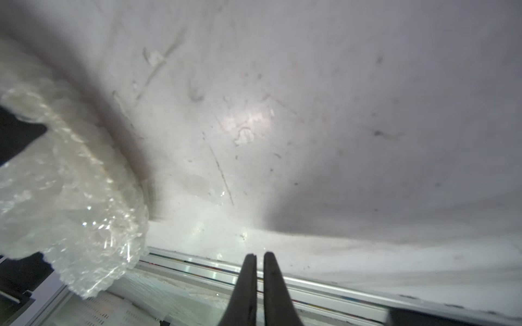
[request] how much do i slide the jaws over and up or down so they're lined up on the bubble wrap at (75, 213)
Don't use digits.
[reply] one hundred five millimetres left and sixteen millimetres up
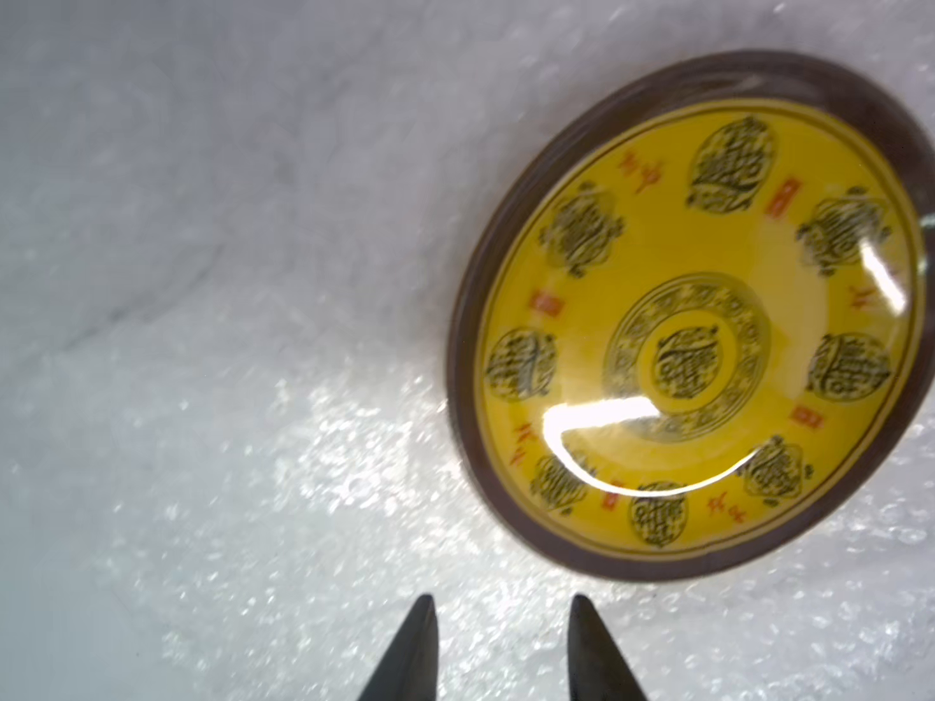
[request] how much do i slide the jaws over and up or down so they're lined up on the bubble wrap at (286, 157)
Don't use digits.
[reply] fifty-nine millimetres left and eighty-five millimetres up
